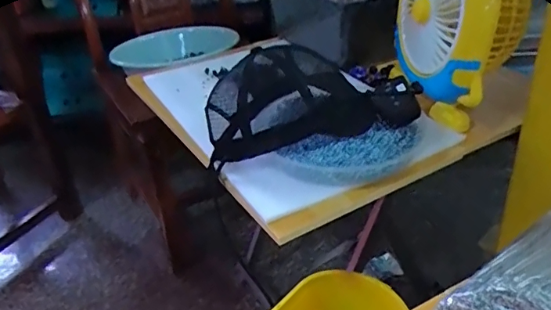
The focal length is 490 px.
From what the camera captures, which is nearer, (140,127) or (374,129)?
(374,129)

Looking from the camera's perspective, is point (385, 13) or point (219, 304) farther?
point (219, 304)

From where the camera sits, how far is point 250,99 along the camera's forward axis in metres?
0.646

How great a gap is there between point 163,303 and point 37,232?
1.541 feet

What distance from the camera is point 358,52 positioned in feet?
2.910

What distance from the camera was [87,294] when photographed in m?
1.154

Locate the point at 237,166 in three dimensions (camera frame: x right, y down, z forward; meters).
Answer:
(-0.049, 0.015, 0.624)

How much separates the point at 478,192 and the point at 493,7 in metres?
0.856

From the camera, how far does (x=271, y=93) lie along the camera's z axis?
27.44 inches

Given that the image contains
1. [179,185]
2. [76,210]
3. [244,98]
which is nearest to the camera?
[244,98]

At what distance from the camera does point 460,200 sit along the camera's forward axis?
4.470 ft

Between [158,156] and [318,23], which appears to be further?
[158,156]

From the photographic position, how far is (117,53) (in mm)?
1076

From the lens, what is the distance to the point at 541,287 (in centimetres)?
37.0

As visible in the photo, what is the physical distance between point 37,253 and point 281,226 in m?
1.007

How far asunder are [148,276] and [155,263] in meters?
0.036

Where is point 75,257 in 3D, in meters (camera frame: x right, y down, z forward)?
(-0.525, 0.270, 1.279)

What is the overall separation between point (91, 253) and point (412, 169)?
966 mm

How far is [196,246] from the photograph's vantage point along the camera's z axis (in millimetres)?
1380

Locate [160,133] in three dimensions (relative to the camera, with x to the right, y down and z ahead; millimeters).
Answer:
(-257, -48, 1092)

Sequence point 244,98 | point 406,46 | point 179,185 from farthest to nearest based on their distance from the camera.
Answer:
point 179,185 → point 406,46 → point 244,98

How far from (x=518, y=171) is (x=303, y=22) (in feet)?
1.630

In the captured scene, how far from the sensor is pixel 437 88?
27.89 inches
